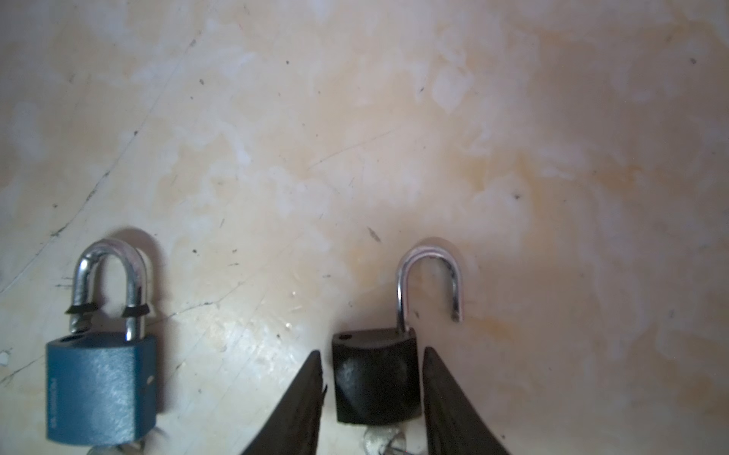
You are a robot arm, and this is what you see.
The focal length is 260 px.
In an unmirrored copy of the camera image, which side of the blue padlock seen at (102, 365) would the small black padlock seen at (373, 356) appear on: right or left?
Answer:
right
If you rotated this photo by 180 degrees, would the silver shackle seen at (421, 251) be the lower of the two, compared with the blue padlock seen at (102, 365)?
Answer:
yes
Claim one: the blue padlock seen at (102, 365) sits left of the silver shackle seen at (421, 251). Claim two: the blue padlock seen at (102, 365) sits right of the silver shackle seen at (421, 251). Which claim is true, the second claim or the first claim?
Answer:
the first claim
